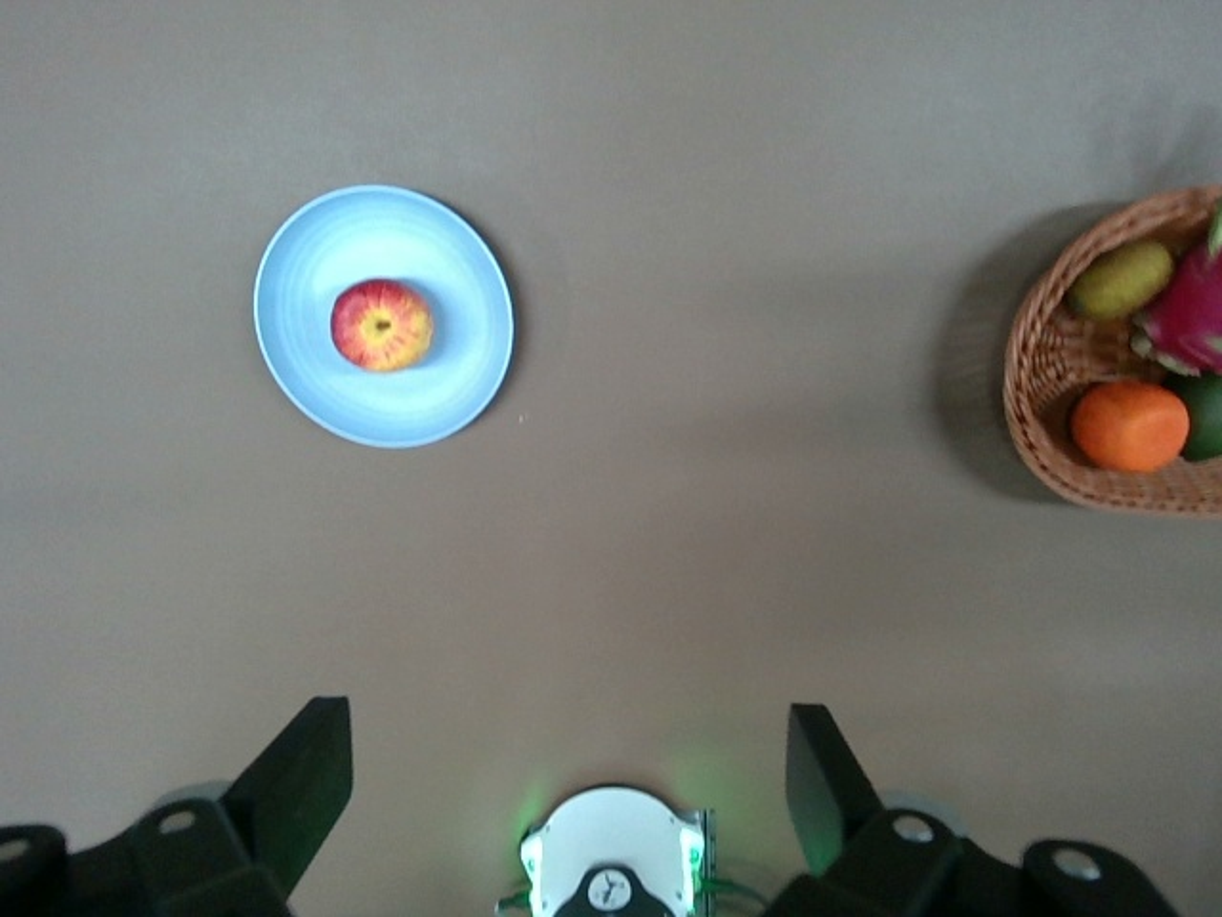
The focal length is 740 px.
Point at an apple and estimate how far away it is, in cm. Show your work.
Position in the image: (379, 316)
Edges: (331, 325), (432, 325)
Apparent span = 432 - 331 = 101 px
Physical span ≈ 7.1 cm
Depth = focal length * physical span / apparent span = 740 * 7.1 / 101 = 52.0 cm
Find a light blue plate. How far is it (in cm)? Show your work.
Position in the image: (367, 230)
Edges: (383, 186), (383, 446)
Apparent span = 446 - 186 = 260 px
Physical span ≈ 19.8 cm
Depth = focal length * physical span / apparent span = 740 * 19.8 / 260 = 56.4 cm
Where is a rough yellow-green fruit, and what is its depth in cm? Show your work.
Position in the image: (1127, 276)
Edges: (1106, 252), (1135, 311)
Apparent span = sqrt((1135 - 1106)^2 + (311 - 252)^2) = 66 px
Physical span ≈ 4.7 cm
Depth = focal length * physical span / apparent span = 740 * 4.7 / 66 = 52.7 cm
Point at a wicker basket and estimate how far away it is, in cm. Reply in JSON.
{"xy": [1058, 352], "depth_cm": 59.2}
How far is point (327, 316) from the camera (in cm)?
58.5
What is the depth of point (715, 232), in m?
0.573
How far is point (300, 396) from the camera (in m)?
0.584
